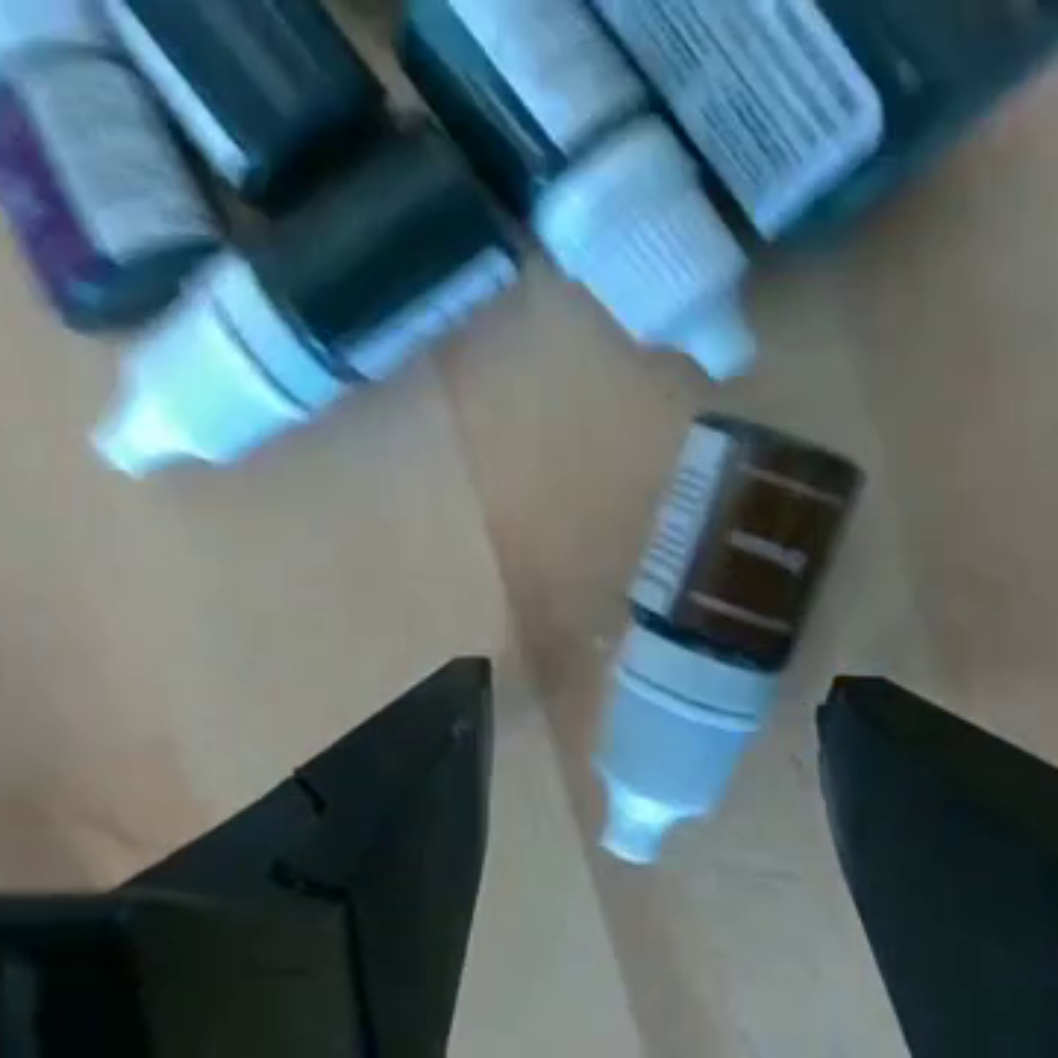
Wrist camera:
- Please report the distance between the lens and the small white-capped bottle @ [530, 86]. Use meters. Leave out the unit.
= 0.088
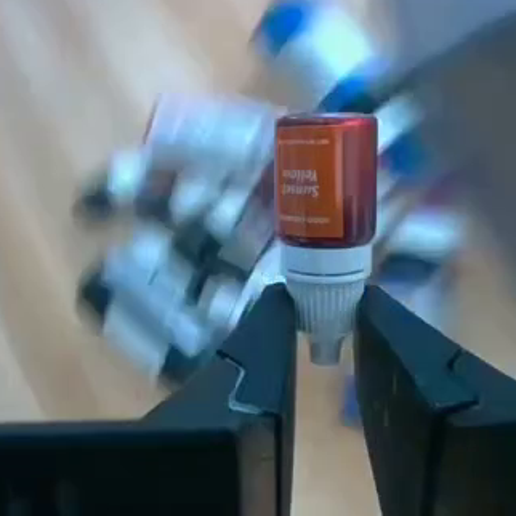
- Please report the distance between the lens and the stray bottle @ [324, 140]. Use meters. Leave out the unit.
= 0.091
